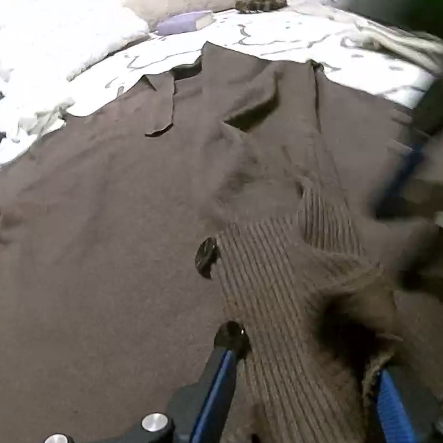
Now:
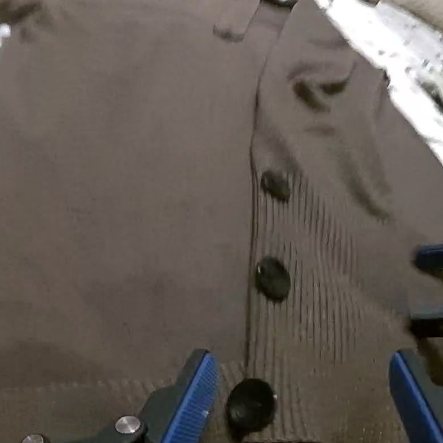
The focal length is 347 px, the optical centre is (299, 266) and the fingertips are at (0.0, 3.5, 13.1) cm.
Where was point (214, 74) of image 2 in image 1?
[160, 172]
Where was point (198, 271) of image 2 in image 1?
[199, 357]
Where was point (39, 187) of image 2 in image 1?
[61, 353]
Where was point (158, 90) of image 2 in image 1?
[121, 218]
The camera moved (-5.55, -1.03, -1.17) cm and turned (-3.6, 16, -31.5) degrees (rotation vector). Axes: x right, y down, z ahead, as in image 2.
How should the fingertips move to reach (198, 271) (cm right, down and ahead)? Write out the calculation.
Match in image 1: (199, 357)
Lens distortion: small
Without the rotation = (199, 357) rotated by (3.6, -16, 31.5) degrees = (54, 244)
Parallax in x = 54 − 198 = -144 px
Pixels from centre = 54 − 299 = -245 px
Depth = (focal length × move right − pixels from centre × move ahead) / parallax = (347 × (-5.55) − (-245) × (-1.17)) / (-144) = (-1925.85 − 286.65) / (-144) = -2212.5 / (-144) = 15.4 cm
Right of the camera = (x − centre x) × depth / focal length = (198 − 299) × 15.4 / 347 = -4.5 cm
Down from the camera = (y − centre y) × depth / focal length = (271 − 266) × 15.4 / 347 = 0.2 cm
Offset = (right, down, depth) − fingertips = (-4.5, 0.2, 15.4) − (0.0, 3.5, 13.1) = (-4.5, -3.3, 2.3) cm
Between the fingers? no
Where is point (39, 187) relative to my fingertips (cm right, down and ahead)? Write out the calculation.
Match in image 1: (61, 353)
Lens distortion: too large to triangulate
Depth ≈ 13.2 cm
Right of the camera ≈ -12.8 cm
Down from the camera ≈ -3.9 cm
Offset = (right, down, depth) − fingertips = (-12.8, -3.9, 13.2) − (0.0, 3.5, 13.1) = (-12.8, -7.4, 0.1) cm
Between the fingers? no
